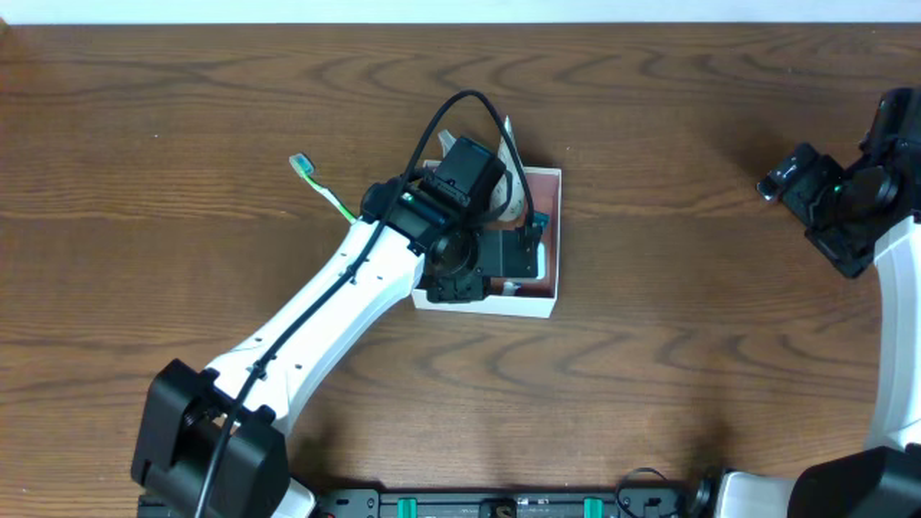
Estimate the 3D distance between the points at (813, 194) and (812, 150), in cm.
5.2
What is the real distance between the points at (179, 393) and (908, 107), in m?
0.610
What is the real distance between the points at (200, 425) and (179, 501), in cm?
5.2
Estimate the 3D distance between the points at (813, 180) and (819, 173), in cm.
0.9
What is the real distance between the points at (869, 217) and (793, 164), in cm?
17.0
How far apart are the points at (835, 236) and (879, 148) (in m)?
0.108
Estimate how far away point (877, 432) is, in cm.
44.1
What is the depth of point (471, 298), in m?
0.701
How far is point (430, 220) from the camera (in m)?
0.539
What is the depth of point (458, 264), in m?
0.662
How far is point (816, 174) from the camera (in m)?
0.664
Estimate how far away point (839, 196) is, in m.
0.620
